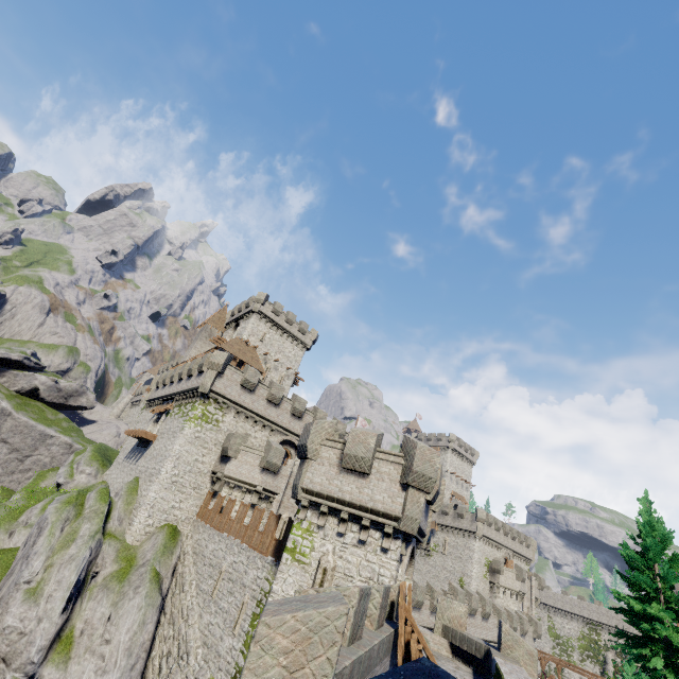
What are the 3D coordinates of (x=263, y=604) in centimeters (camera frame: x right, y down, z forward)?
(-381, 1329, 1705)

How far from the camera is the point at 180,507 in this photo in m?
26.5

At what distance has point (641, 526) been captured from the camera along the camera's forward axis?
2208 cm

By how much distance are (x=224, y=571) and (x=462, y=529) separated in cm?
4876

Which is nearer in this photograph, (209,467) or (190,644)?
(190,644)

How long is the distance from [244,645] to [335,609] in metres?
16.3

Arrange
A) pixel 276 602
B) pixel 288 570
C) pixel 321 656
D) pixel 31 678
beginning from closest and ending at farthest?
pixel 321 656, pixel 276 602, pixel 288 570, pixel 31 678

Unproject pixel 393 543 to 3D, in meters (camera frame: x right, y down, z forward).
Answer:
(2.23, 8.51, 14.14)

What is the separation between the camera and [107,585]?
21.1m

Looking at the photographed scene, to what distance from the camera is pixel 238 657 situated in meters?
16.4

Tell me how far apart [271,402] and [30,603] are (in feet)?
64.3

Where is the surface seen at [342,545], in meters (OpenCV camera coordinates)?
(0.11, 8.88, 14.62)

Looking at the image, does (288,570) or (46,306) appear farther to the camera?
(46,306)

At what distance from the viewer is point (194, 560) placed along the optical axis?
77.9 feet

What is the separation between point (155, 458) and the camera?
29.1 m

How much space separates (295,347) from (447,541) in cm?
4194

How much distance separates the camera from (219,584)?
20.4 meters

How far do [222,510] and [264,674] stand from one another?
24290mm

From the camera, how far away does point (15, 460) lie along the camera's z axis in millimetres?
46438

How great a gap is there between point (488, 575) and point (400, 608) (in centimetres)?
5768

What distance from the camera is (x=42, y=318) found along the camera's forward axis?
7438cm

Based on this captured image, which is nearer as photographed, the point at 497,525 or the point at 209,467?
the point at 209,467

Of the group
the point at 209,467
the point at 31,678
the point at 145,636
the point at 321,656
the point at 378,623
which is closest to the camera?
the point at 321,656
